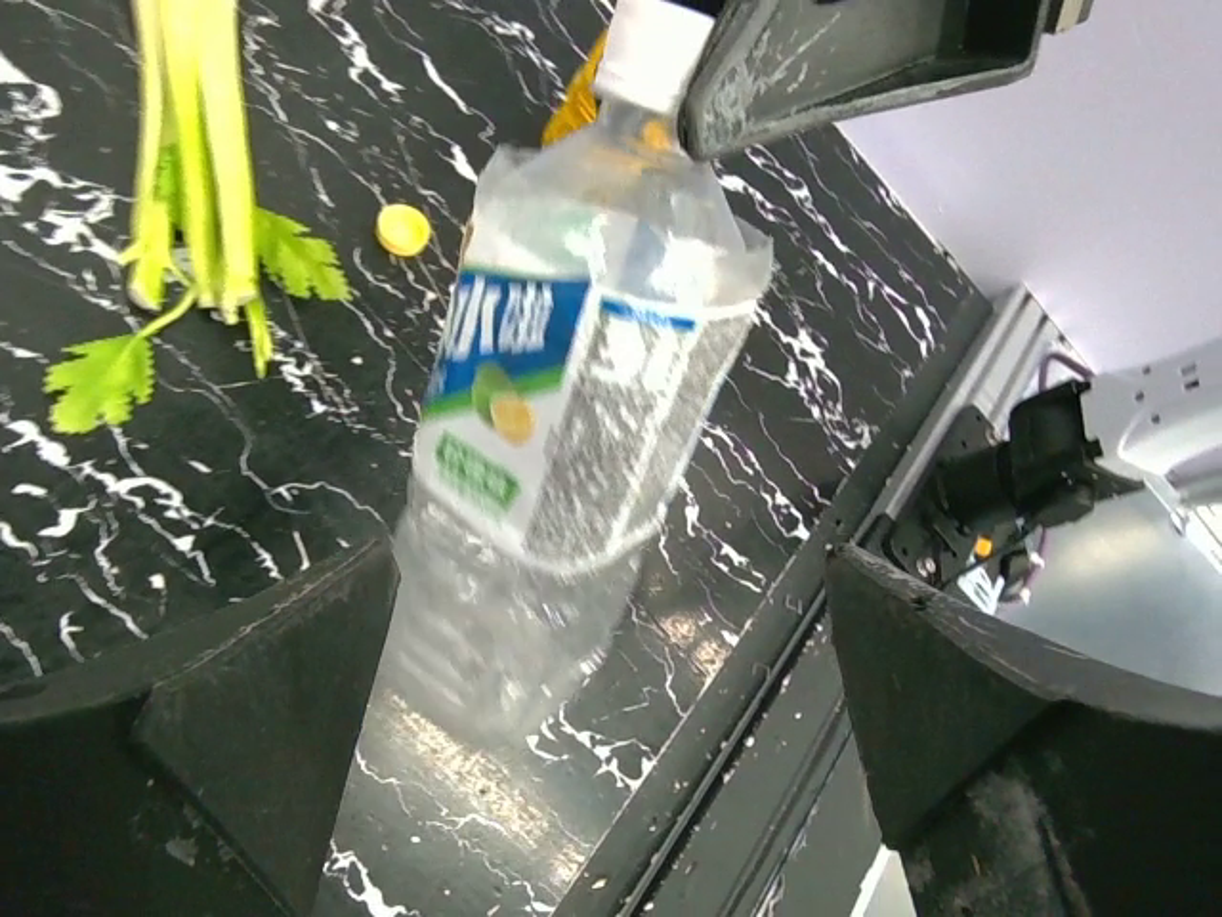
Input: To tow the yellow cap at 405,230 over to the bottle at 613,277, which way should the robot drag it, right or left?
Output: right
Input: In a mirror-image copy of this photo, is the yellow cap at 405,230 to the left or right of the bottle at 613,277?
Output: right
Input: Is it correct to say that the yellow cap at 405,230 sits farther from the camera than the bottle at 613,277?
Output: yes
